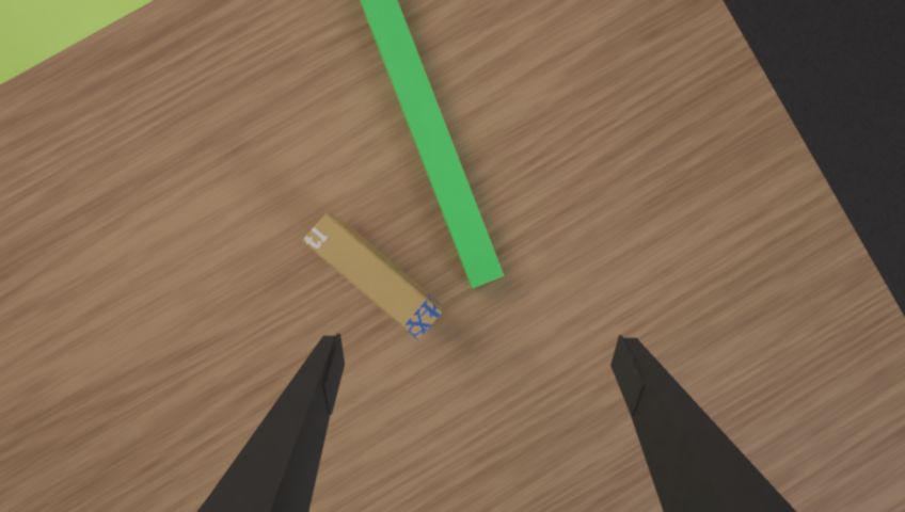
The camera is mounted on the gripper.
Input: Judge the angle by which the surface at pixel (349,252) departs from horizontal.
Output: 0°
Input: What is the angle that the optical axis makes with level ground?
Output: 88°
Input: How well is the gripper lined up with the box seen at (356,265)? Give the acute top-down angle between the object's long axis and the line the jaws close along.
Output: 40°
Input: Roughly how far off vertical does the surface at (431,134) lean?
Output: 90°
